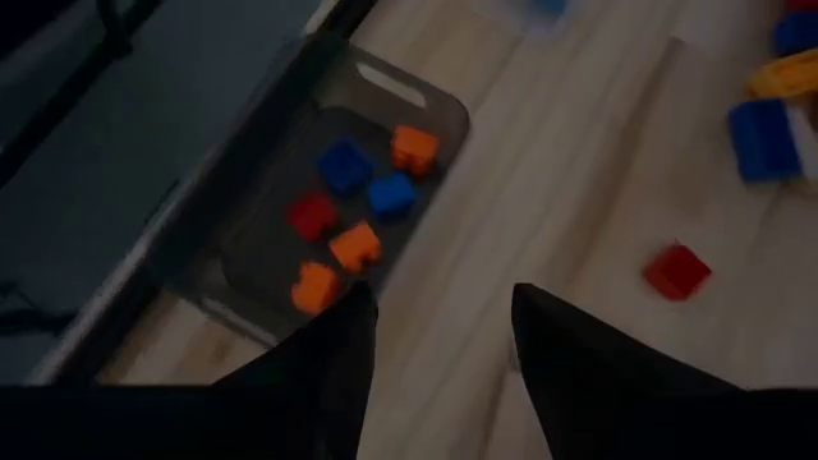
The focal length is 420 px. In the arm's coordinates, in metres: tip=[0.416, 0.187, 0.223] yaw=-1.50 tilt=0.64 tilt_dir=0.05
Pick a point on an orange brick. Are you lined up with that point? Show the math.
Orange brick: pixel (355, 244)
Going straight down, the gripper lands at: (420, 341)
Offset right in the image ~ -0.048 m
Offset up in the image ~ 0.065 m
Image right, in the arm's axes = (cos(yaw), sin(yaw)) = (cos(-1.50), sin(-1.50)) = (0.071, -0.997)
Image up, in the arm's axes = (-sin(yaw), cos(yaw)) = (0.997, 0.071)
Move = offset right * image right + offset up * image up = -0.048 * (0.071, -0.997) + 0.065 * (0.997, 0.071) = (0.061, 0.052) m
New position = tip + move = (0.416, 0.187) + (0.061, 0.052) = (0.477, 0.239) m
Distance to move = sqrt(0.061**2 + 0.052**2) = 0.080 m
Lined up (within 0.02 m)? 0.080 >= 0.02, so no
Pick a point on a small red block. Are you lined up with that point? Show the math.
Small red block: pixel (313, 217)
Going straight down, the gripper lands at: (420, 341)
Offset right in the image ~ -0.078 m
Offset up in the image ~ 0.084 m
Image right, in the arm's axes = (cos(yaw), sin(yaw)) = (cos(-1.50), sin(-1.50)) = (0.071, -0.997)
Image up, in the arm's axes = (-sin(yaw), cos(yaw)) = (0.997, 0.071)
Move = offset right * image right + offset up * image up = -0.078 * (0.071, -0.997) + 0.084 * (0.997, 0.071) = (0.078, 0.084) m
New position = tip + move = (0.416, 0.187) + (0.078, 0.084) = (0.494, 0.271) m
Distance to move = sqrt(0.078**2 + 0.084**2) = 0.115 m
Lined up (within 0.02 m)? 0.115 >= 0.02, so no
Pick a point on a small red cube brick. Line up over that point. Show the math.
Small red cube brick: pixel (678, 272)
Going straight down, the gripper lands at: (420, 341)
Offset right in the image ~ 0.193 m
Offset up in the image ~ 0.048 m
Image right, in the arm's axes = (cos(yaw), sin(yaw)) = (cos(-1.50), sin(-1.50)) = (0.071, -0.997)
Image up, in the arm's axes = (-sin(yaw), cos(yaw)) = (0.997, 0.071)
Move = offset right * image right + offset up * image up = 0.193 * (0.071, -0.997) + 0.048 * (0.997, 0.071) = (0.062, -0.189) m
New position = tip + move = (0.416, 0.187) + (0.062, -0.189) = (0.478, -0.002) m
Distance to move = sqrt(0.062**2 + (-0.189)**2) = 0.199 m
Lined up to begin with (within 0.02 m)? 0.199 >= 0.02, so no
